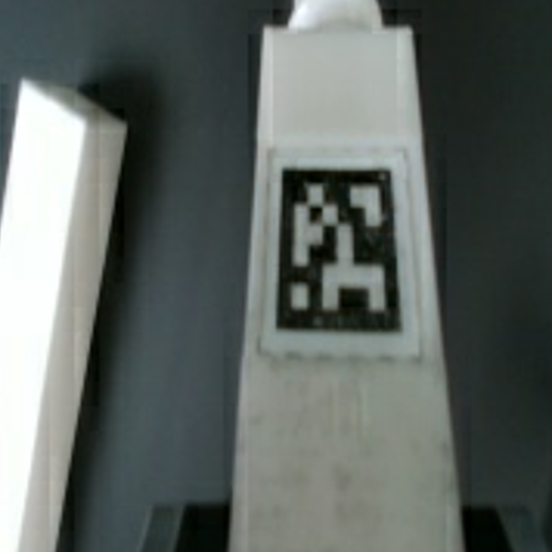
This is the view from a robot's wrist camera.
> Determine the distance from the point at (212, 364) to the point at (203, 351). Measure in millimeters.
4
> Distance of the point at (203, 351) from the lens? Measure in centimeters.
17.8
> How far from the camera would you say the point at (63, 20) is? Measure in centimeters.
17.2
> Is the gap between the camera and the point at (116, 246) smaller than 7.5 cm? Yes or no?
no
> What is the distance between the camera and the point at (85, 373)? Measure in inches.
7.2
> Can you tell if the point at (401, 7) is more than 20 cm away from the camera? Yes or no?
no
